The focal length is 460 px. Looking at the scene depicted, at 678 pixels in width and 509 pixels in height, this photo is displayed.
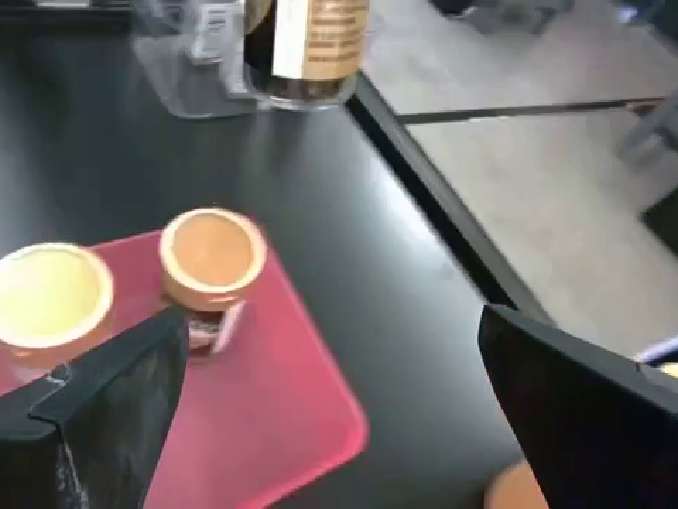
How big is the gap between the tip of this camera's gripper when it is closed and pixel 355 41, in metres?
0.191

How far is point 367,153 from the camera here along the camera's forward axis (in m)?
0.540

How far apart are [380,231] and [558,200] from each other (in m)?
2.064

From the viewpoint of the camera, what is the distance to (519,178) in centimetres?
224.0

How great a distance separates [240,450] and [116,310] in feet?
0.438

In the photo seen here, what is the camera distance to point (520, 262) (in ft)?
6.255

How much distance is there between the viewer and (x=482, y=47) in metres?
2.899

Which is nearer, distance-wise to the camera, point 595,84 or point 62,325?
point 62,325

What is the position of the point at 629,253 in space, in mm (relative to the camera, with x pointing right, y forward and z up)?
(1347, 2248, 4)

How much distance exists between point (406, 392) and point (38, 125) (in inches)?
15.57

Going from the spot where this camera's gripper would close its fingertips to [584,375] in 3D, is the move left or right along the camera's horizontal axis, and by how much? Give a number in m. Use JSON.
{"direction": "right", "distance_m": 0.038}

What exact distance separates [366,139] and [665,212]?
2358mm

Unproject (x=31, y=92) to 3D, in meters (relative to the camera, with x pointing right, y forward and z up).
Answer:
(-0.285, 0.401, 0.150)

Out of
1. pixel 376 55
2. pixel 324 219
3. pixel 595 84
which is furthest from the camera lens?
pixel 595 84

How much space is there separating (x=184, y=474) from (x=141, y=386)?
0.251 meters

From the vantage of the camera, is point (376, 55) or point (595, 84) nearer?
point (376, 55)

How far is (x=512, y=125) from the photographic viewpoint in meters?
2.500

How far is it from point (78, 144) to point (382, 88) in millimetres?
1999

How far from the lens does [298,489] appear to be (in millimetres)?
314

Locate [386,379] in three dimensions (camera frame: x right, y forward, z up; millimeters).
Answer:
(38, 389, -104)

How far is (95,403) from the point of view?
0.063 meters

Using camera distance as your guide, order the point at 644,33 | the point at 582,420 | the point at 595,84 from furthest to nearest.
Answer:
the point at 644,33
the point at 595,84
the point at 582,420

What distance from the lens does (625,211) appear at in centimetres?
244.4

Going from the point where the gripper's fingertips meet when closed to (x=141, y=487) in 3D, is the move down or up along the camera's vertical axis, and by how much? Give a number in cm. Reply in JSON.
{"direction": "down", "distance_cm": 2.4}

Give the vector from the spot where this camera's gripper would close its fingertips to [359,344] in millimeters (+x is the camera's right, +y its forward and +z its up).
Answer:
(15, 287, -59)

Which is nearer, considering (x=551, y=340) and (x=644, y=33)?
(x=551, y=340)

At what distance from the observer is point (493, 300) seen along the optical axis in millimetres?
482
